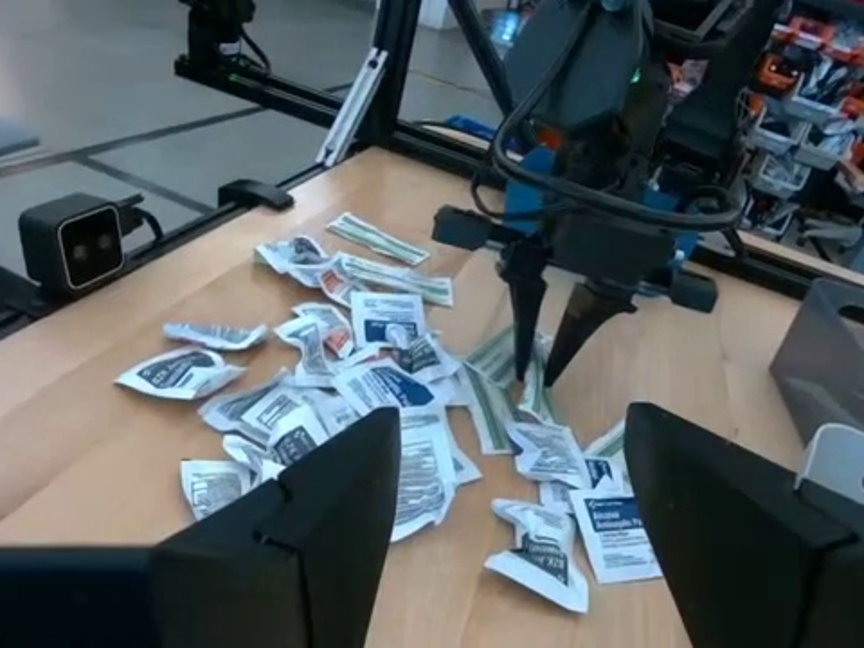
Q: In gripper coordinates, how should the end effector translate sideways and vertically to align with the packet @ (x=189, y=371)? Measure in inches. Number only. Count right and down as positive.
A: -6.2, 3.2
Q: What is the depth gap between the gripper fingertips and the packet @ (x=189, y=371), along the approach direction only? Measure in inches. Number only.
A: 7.6
